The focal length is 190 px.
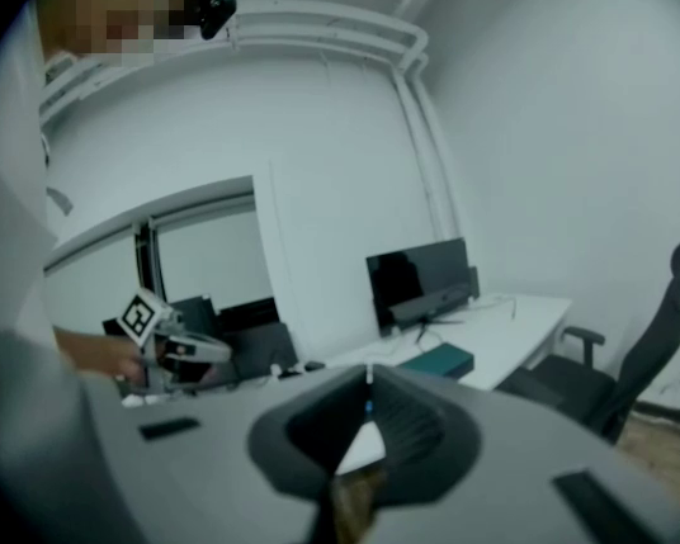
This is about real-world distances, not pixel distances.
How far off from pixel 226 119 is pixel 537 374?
86.76 inches

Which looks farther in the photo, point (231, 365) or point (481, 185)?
point (481, 185)

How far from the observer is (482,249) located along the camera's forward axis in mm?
1198

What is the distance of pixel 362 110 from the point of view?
1.089 m

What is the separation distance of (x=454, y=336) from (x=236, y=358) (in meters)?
1.016

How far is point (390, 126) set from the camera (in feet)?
3.723

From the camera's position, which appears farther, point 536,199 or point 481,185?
point 481,185

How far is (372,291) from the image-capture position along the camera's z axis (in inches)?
32.26

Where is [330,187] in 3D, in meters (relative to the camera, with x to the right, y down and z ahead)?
(-0.061, -0.472, 1.026)

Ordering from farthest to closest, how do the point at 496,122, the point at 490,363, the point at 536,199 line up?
the point at 496,122 → the point at 536,199 → the point at 490,363

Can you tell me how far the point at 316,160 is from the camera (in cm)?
101.2

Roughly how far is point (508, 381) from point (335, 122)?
161.3cm

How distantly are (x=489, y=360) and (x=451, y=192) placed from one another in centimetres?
109.5

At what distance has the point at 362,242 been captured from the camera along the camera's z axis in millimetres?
1058

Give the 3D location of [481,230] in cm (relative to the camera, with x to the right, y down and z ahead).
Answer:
(104.1, -32.2, 117.8)

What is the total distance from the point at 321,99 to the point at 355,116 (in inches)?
9.98

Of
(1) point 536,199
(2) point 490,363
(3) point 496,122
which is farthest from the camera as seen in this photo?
(3) point 496,122

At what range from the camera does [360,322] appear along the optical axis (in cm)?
104.0

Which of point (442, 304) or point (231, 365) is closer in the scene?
point (231, 365)

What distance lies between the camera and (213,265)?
1.028m

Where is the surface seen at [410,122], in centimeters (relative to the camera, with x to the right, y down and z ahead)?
(46.7, -108.5, 111.4)

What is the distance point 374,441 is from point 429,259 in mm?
776

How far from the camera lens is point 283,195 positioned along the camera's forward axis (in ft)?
3.171
